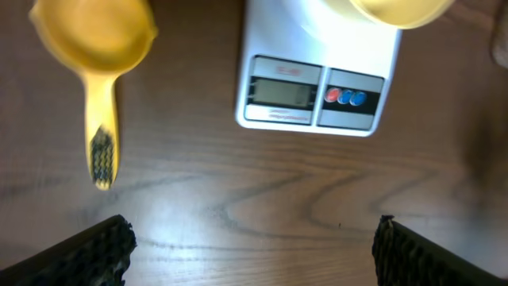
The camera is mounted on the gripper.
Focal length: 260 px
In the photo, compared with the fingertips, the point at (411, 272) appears lower.
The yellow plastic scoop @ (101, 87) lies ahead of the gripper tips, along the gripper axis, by 10.5 centimeters.
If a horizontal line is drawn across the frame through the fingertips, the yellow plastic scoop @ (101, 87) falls above it.
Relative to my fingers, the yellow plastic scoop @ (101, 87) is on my left.
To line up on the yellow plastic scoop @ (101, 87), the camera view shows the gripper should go up.
